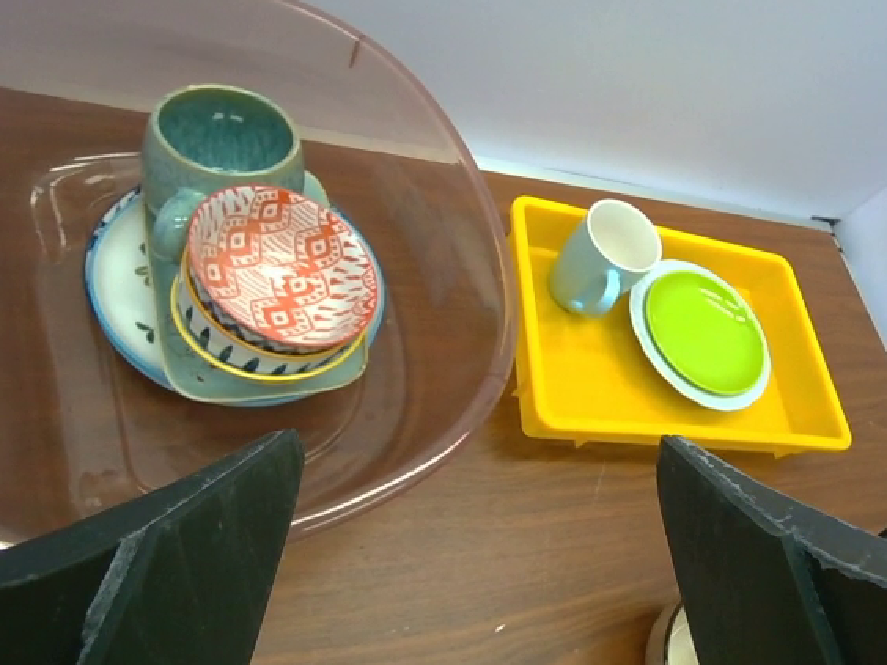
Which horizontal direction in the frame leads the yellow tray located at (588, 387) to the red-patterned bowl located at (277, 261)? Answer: Left
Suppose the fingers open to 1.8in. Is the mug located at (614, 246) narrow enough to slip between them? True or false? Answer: False
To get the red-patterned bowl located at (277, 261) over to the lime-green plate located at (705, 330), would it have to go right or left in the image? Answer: Right
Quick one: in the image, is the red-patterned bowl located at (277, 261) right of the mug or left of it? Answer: Left
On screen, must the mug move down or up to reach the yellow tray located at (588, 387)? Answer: Down
